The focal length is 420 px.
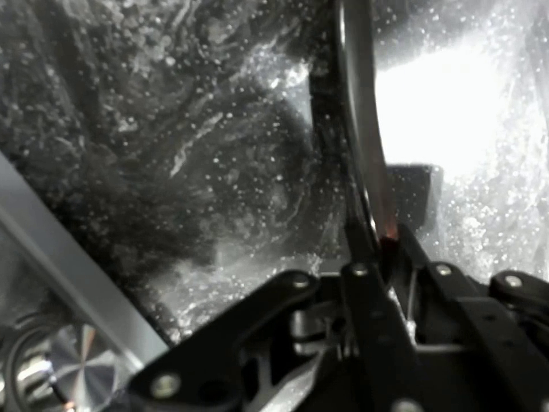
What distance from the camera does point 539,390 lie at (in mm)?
71

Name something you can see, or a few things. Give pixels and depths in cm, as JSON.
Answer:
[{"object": "spoon", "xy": [366, 114], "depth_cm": 14.0}]

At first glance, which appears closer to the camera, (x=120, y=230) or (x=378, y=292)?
(x=378, y=292)

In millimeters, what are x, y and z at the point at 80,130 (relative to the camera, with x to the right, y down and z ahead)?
(-68, -27, 153)

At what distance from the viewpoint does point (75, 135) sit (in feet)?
0.504

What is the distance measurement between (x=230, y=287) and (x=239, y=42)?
0.318 ft

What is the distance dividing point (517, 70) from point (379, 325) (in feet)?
0.380

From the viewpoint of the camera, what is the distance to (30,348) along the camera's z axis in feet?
0.409

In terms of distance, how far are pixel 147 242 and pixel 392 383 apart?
0.121 meters

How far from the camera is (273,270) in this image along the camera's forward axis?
176 millimetres

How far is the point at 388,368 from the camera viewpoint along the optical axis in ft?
0.256

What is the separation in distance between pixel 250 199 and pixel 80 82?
7.1 cm

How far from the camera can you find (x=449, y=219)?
0.566ft

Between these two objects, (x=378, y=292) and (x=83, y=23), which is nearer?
(x=378, y=292)

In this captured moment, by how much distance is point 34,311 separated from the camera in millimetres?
131

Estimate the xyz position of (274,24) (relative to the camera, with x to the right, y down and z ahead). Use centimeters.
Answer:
(0.0, -6.1, 14.2)

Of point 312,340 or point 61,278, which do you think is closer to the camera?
point 312,340

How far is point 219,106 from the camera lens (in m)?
0.152
